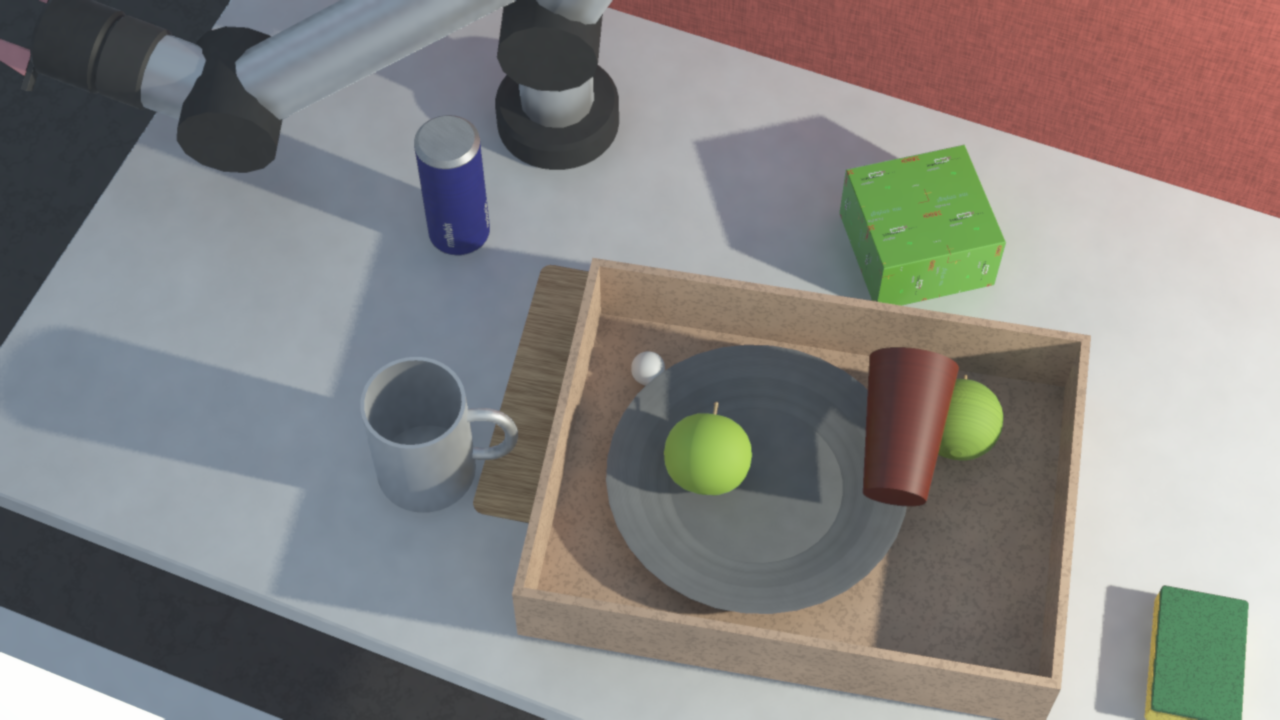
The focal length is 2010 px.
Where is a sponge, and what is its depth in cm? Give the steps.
Position in the image: (1196, 656)
Opposite edges: (1150, 652), (1245, 657)
Size in the image = sqrt((1245 - 1150)^2 + (657 - 652)^2) = 95 px
Physical size: about 7.0 cm
Distance = focal length * physical size / size in the image = 2010 * 7.0 / 95 = 148.1 cm
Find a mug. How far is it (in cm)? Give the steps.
Position in the image: (420, 417)
Opposite edges: (372, 376), (471, 482)
Size in the image = sqrt((471 - 372)^2 + (482 - 376)^2) = 145 px
Physical size: about 11.8 cm
Distance = focal length * physical size / size in the image = 2010 * 11.8 / 145 = 163.6 cm
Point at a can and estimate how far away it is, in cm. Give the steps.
Position in the image: (452, 184)
Opposite edges: (421, 190), (484, 180)
Size in the image = sqrt((484 - 421)^2 + (190 - 180)^2) = 64 px
Physical size: about 5.2 cm
Distance = focal length * physical size / size in the image = 2010 * 5.2 / 64 = 163.3 cm
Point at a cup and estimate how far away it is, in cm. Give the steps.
Position in the image: (905, 422)
Opposite edges: (885, 503), (916, 348)
Size in the image = sqrt((916 - 885)^2 + (503 - 348)^2) = 158 px
Physical size: about 11.9 cm
Distance = focal length * physical size / size in the image = 2010 * 11.9 / 158 = 151.4 cm
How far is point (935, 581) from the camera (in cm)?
154.9
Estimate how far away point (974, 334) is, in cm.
159.5
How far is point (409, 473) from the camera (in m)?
1.526
